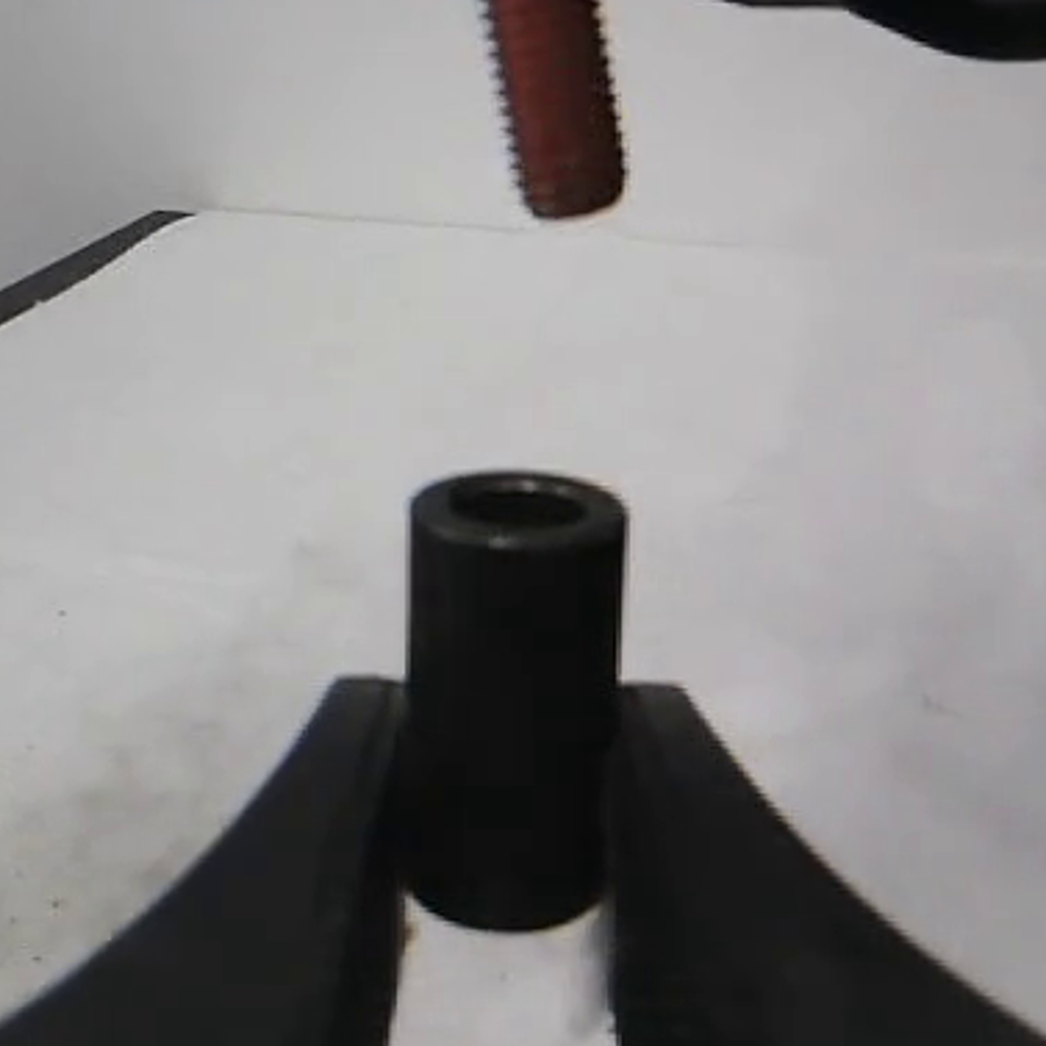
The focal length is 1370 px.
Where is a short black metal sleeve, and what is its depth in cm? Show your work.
Pixel: (517, 556)
Endpoints: (496, 928), (521, 476)
Span in the image = sqrt((521 - 496)^2 + (928 - 476)^2) = 453 px
Real span ≈ 3.6 cm
Depth = focal length * real span / span in the image = 1370 * 3.6 / 453 = 10.9 cm
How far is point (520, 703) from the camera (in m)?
0.104
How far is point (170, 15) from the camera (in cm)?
79.6
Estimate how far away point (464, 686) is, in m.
0.105
